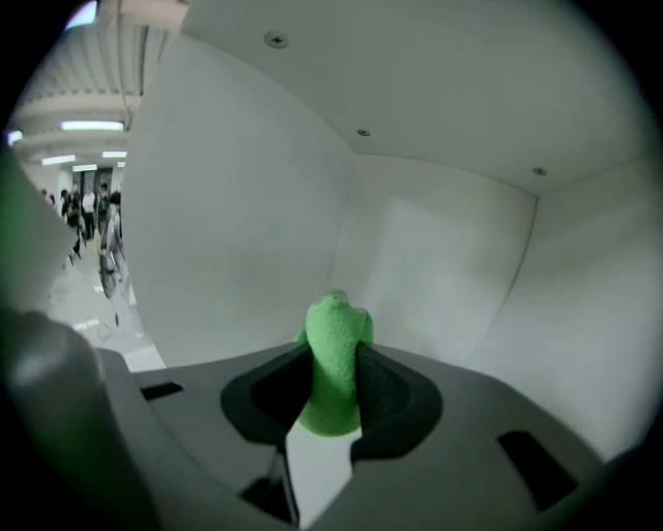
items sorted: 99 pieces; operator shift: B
Is the point at column 243, row 273 set back farther from the camera than the point at column 334, row 336? (yes/no) yes
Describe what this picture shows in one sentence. A gripper with black fingers holds a soft-looking green object in front of plain white panels, with people in a bright indoor space visible at the left.
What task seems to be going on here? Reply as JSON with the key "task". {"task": "grasping and holding a soft green object"}
What's the distance from my viewpoint to the point at column 478, row 242? Tell me briefly. Maybe 14.8 centimeters.
farther from camera: the point at column 274, row 193 than the point at column 350, row 259? (yes/no) no
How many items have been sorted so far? So far, 99 pieces have been sorted.
